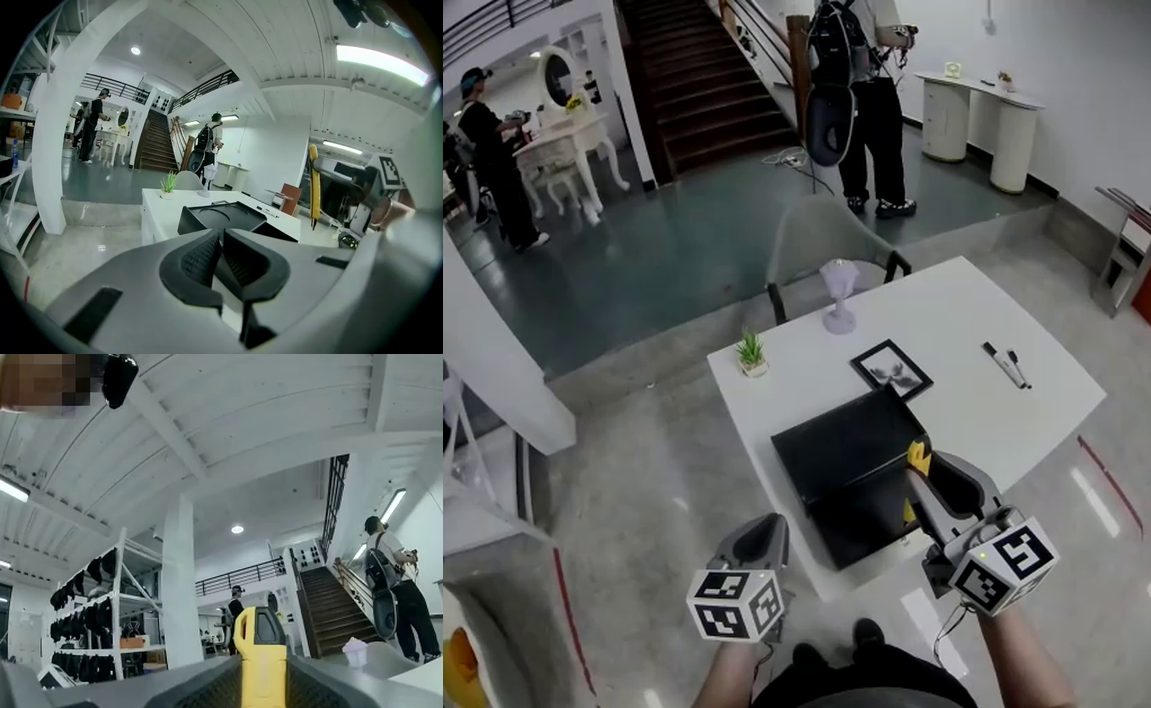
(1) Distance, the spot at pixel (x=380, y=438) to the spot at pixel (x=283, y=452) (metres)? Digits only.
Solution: 1.17
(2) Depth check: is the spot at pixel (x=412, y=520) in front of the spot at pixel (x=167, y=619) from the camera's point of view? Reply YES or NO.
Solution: NO
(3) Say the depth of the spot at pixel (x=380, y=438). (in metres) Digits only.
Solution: 1.38
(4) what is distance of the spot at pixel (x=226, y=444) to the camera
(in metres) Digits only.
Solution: 1.95
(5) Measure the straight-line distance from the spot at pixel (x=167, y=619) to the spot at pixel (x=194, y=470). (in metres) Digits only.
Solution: 1.59
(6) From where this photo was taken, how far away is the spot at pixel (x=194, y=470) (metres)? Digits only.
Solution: 2.03
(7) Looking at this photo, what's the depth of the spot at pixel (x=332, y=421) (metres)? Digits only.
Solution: 1.58
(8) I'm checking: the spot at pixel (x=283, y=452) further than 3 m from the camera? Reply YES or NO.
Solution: NO
